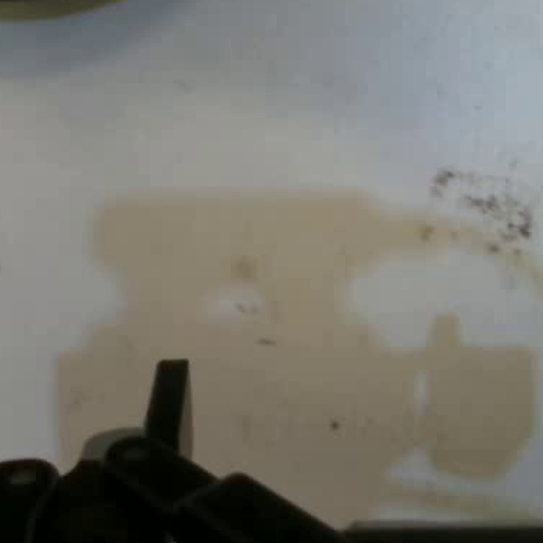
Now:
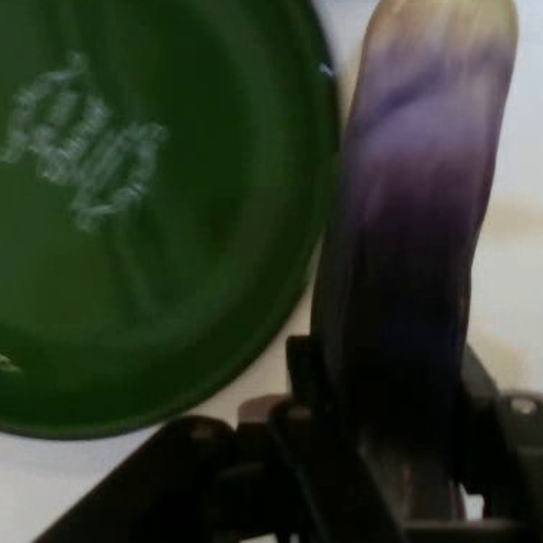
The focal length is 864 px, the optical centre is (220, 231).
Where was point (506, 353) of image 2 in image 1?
[412, 83]
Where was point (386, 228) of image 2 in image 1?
out of view
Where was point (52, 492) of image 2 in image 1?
out of view
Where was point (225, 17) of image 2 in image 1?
out of view
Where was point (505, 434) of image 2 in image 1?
on the gripper
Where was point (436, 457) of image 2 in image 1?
out of view
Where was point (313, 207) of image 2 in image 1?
out of view
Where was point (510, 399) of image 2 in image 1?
on the gripper
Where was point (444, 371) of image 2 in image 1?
out of view
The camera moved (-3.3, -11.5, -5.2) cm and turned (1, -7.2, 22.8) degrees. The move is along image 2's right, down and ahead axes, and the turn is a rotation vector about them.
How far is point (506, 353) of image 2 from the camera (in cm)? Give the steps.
Same point in image 1: (412, 83)
Lens distortion: small
Corrected for the turn = (412, 83) rotated by (-1, 7.2, -22.8) degrees = (453, 7)
Parallax in y = 7 - 353 = -346 px
Pixels from centre = 7 - 231 = -224 px
Depth = (focal length * move down - pixels from centre * move ahead) / parallax = (864 * (-11.5) - (-224) * (-5.2)) / (-346) = (-9936 - 1164.8) / (-346) = -11100.8 / (-346) = 32.1 cm
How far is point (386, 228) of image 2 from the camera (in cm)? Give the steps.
Same point in image 1: out of view, so can't triangulate
Depth ~ 15.0 cm
